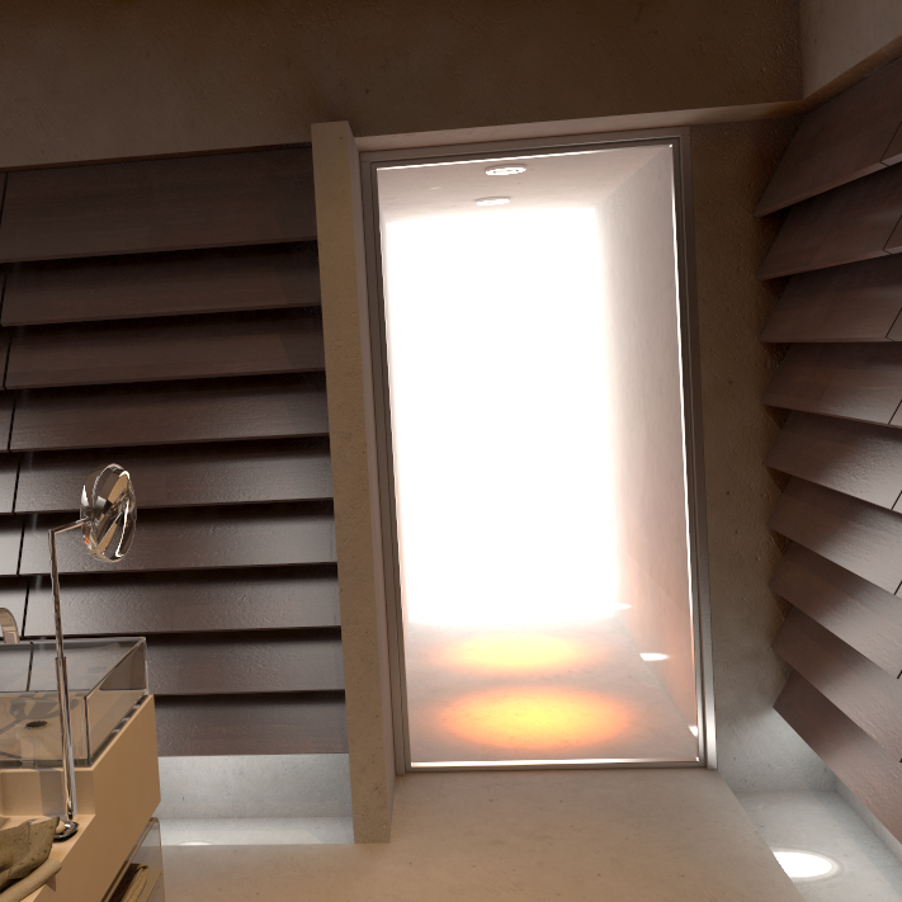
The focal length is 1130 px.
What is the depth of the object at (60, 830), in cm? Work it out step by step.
Edges: (26, 820), (75, 833)
Real size ≈ 8.5 cm
Apparent size = √((75 - 26)² + (833 - 820)²) = 51 px
Depth = focal length · real size / apparent size = 1130 · 8.5 / 51 = 188.3 cm
